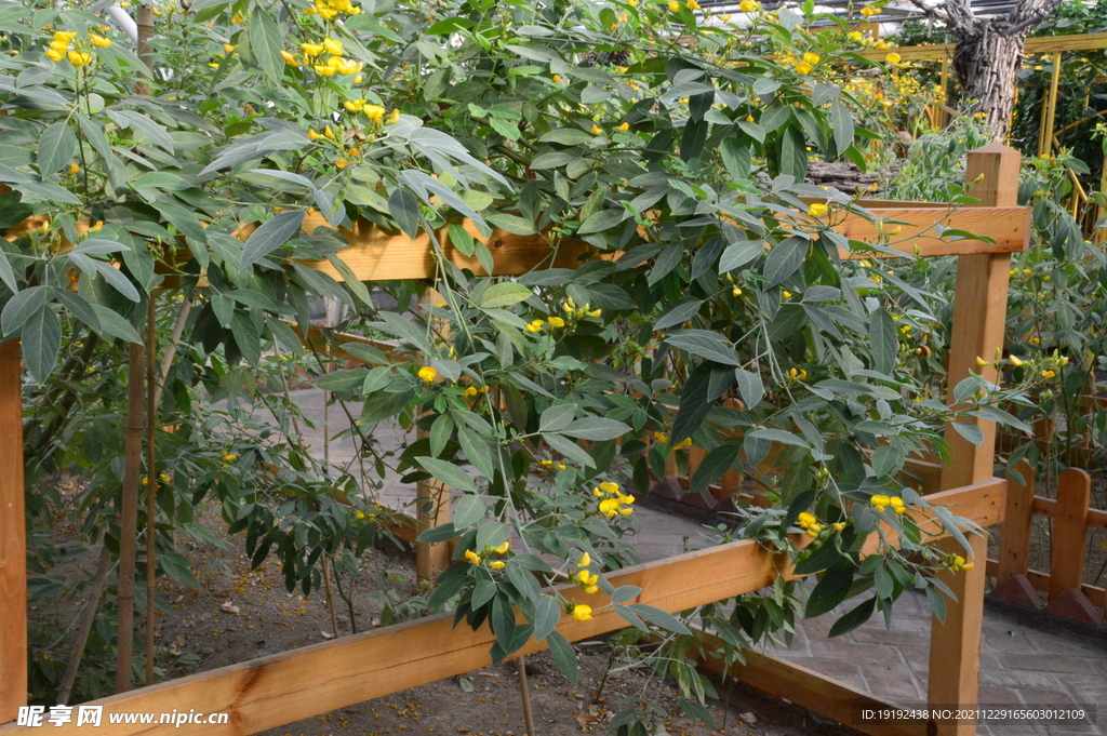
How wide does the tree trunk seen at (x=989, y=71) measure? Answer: Probably around 0.22 meters.
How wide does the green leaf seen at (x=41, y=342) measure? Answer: Probably around 0.05 meters.
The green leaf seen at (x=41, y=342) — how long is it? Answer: It measures roughly 0.10 meters.
